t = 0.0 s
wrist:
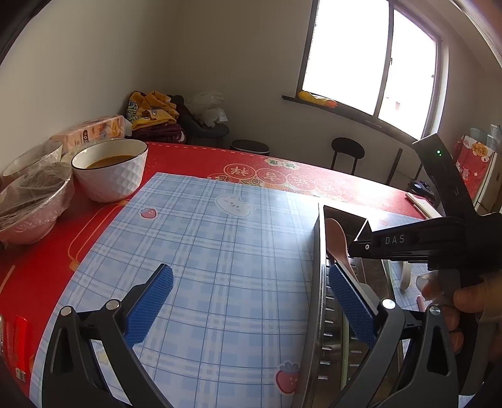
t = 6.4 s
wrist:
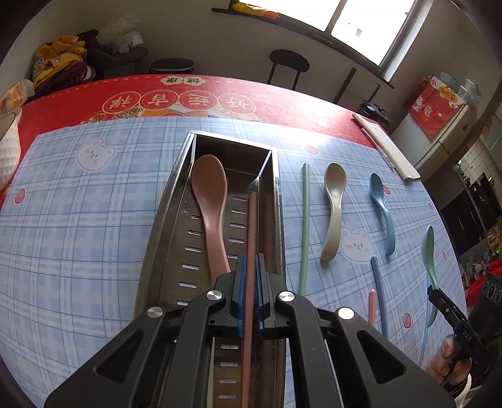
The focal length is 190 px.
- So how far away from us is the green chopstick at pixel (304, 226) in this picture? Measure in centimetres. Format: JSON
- {"estimate_cm": 20.5}
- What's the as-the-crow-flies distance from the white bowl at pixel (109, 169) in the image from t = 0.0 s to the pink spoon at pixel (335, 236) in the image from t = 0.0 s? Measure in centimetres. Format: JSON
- {"estimate_cm": 33.7}
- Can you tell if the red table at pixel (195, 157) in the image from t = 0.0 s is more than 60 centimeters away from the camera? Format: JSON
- {"estimate": false}
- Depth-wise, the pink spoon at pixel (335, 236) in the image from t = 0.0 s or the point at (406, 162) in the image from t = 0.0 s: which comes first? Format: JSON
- {"estimate": "pink spoon at pixel (335, 236) in the image from t = 0.0 s"}
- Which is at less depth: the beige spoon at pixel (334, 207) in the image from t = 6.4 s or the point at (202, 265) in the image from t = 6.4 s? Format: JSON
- {"estimate": "point at (202, 265) in the image from t = 6.4 s"}
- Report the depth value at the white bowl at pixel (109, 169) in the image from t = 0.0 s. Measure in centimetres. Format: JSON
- {"estimate_cm": 21.9}
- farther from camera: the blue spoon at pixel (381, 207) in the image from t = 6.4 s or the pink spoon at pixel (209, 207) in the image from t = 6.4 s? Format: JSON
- {"estimate": "blue spoon"}
